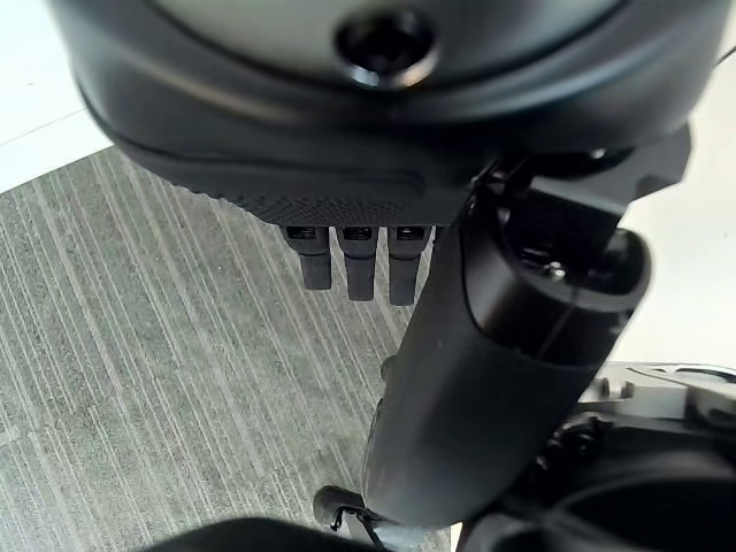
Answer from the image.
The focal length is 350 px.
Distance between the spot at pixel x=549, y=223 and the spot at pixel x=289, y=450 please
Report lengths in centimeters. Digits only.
61.4
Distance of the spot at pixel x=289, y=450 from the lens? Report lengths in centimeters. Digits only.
57.2
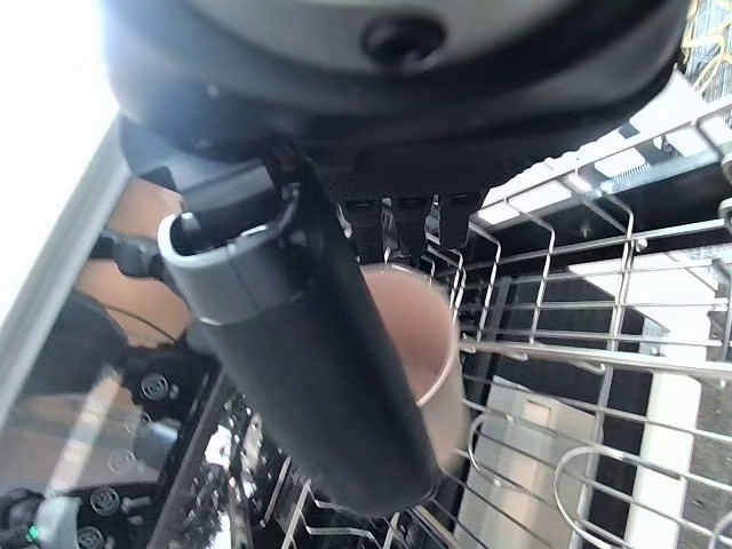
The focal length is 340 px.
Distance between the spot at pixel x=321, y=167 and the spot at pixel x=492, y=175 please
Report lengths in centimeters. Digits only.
3.4
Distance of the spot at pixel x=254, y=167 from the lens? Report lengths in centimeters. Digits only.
5.3
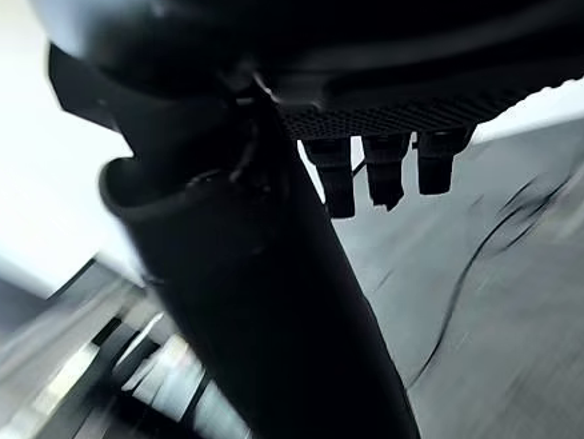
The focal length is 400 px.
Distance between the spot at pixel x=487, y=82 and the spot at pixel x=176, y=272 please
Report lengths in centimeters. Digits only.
6.4
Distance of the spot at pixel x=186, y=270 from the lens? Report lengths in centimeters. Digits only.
6.5
